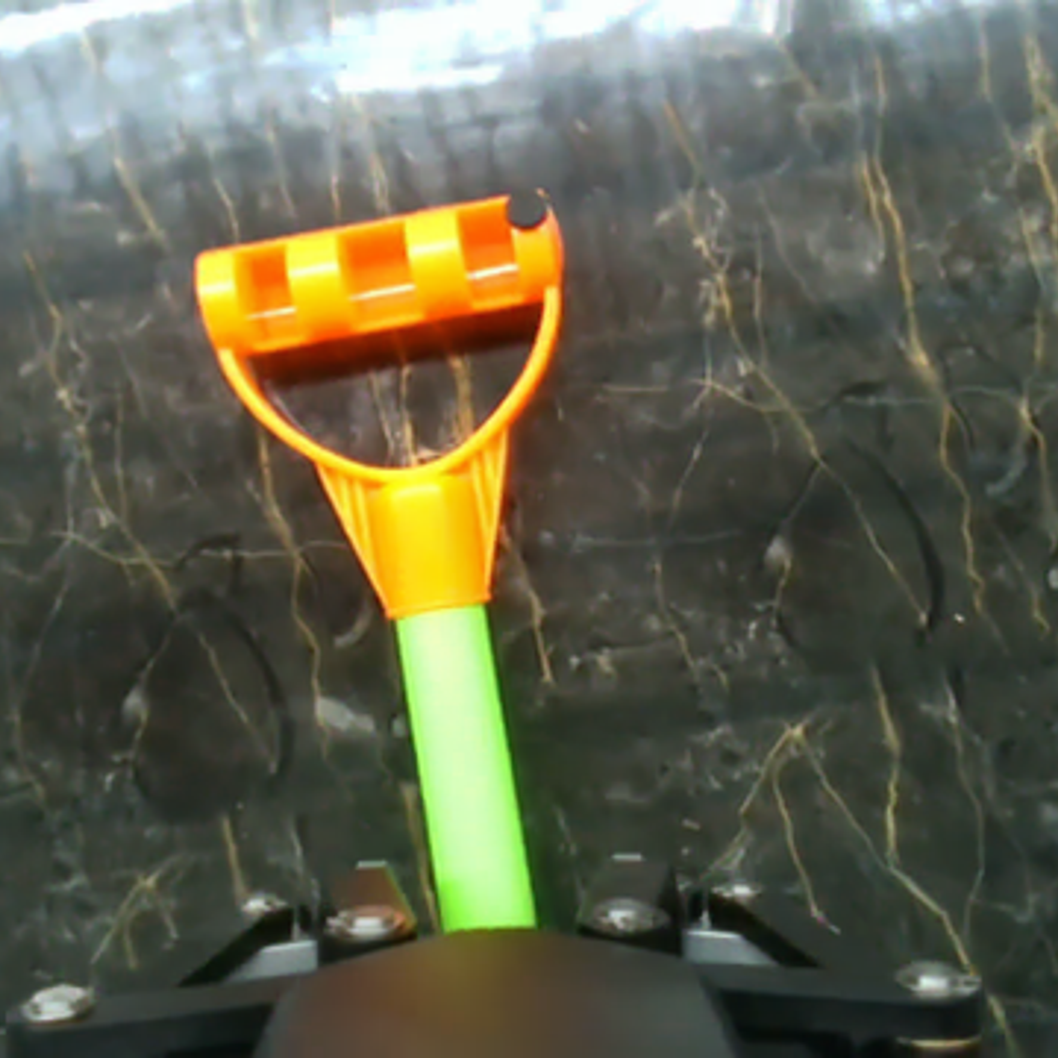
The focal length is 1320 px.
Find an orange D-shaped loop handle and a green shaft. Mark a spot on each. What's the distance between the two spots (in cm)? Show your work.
Orange D-shaped loop handle: pixel (448, 263), depth ≈ 27.7 cm
Green shaft: pixel (456, 715), depth ≈ 27.1 cm
Difference across the image ≈ 9.4 cm
Depth difference = 27.7 - 27.1 = 0.6 cm
Total distance = √(difference across the image² + depth difference²) = √(9.4² + 0.6²) = 9.4 cm
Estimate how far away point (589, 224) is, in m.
0.296
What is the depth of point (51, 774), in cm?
29.5
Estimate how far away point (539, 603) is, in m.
0.293
